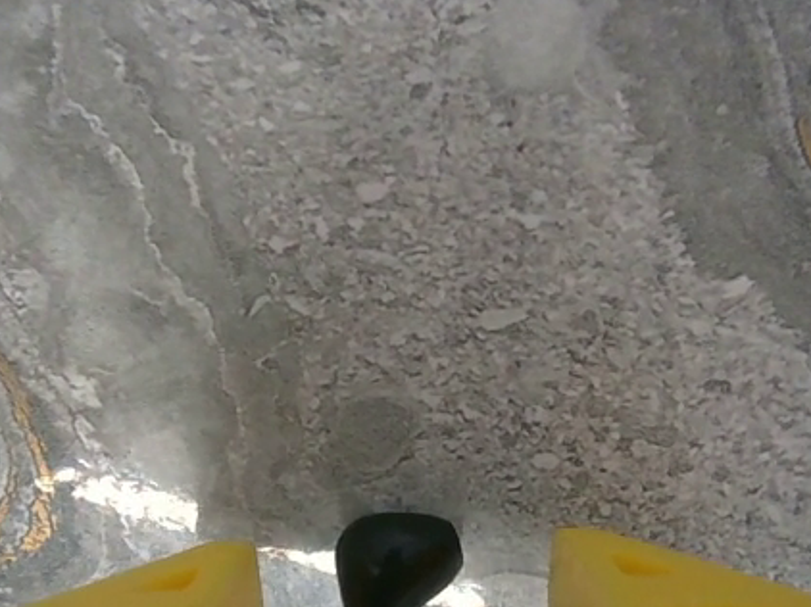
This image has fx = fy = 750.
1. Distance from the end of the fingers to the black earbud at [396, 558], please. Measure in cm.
0.2
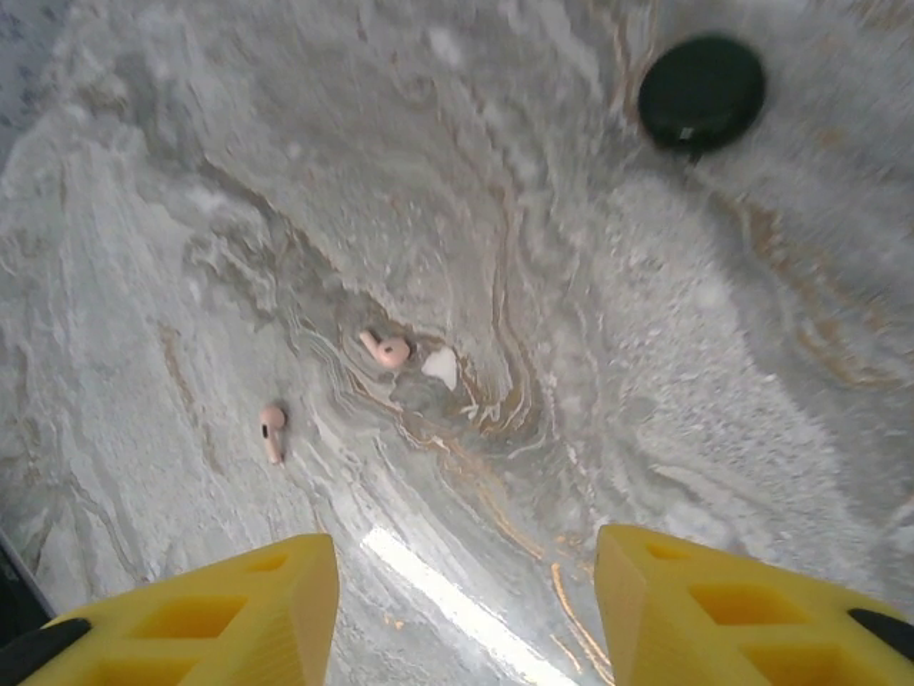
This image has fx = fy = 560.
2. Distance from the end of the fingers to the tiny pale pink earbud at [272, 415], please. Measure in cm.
24.7
